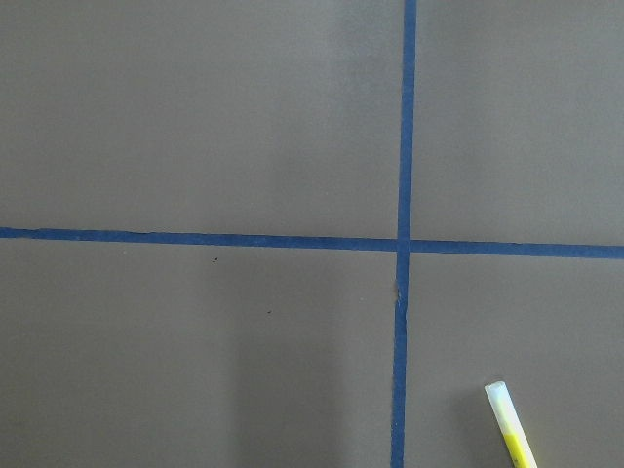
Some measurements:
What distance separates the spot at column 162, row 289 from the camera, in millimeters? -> 395 mm
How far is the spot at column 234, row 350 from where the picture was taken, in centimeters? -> 38.3 cm
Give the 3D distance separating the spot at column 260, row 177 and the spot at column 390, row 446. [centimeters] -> 24.6 cm
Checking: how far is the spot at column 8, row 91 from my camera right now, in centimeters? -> 42.6 cm
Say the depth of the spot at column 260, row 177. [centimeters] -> 39.1 cm
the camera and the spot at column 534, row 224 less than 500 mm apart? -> yes
